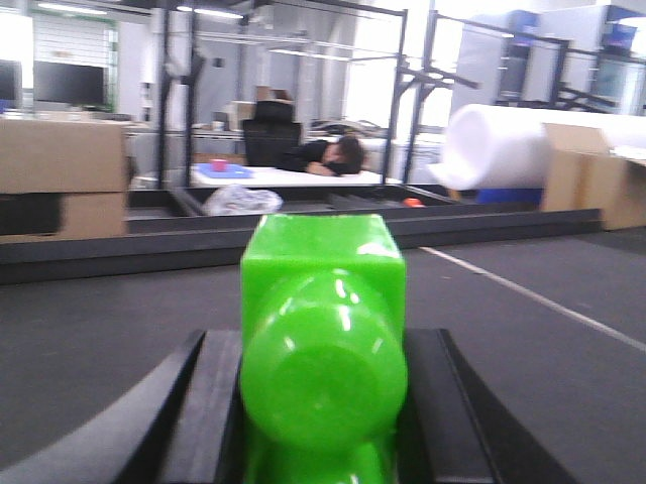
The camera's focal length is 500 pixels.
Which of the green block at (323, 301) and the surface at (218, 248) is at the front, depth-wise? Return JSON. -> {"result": "green block at (323, 301)"}
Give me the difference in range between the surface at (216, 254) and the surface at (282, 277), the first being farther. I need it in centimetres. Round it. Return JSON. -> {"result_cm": 99}
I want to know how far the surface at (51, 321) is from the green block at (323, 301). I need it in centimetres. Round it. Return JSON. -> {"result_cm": 84}
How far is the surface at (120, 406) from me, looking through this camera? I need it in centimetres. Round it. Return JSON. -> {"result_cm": 9}
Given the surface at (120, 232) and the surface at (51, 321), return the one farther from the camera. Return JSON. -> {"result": "surface at (120, 232)"}
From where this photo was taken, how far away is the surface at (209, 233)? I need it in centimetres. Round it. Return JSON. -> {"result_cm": 106}
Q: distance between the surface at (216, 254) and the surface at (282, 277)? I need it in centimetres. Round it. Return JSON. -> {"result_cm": 101}
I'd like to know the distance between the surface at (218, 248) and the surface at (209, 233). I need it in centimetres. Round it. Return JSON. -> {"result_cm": 5}
